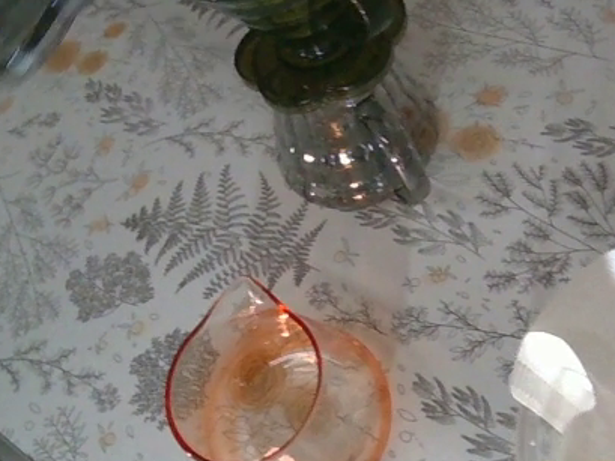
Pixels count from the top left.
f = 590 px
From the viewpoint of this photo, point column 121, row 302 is 41.2 centimetres away.
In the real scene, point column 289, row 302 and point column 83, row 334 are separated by 14.9 centimetres, point to point.
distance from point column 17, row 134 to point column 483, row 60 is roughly 39.9 centimetres
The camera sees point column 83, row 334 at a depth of 41.0 centimetres.
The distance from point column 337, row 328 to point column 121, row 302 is 15.8 centimetres.
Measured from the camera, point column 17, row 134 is 54.2 centimetres away.
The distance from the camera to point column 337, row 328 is 34.8 centimetres.
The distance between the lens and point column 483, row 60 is 41.1 centimetres.
